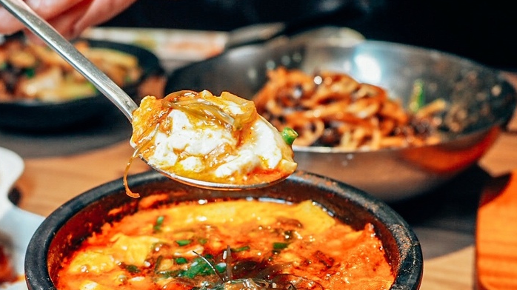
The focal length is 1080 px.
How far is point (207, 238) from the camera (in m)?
0.53
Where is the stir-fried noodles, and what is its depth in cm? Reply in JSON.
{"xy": [346, 111], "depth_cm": 70.6}
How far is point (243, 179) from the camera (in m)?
0.49
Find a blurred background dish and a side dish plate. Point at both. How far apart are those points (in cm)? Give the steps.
Blurred background dish: pixel (399, 82), depth ~ 77.8 cm
Side dish plate: pixel (37, 109), depth ~ 79.1 cm
Offset across the image ~ 26.4 cm
Depth offset = 79.1 - 77.8 = 1.3 cm
Straight-line distance = sqrt(offset across the image**2 + depth offset**2) = sqrt(26.4**2 + 1.3**2) = 26.4 cm
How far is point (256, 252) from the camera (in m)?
0.51
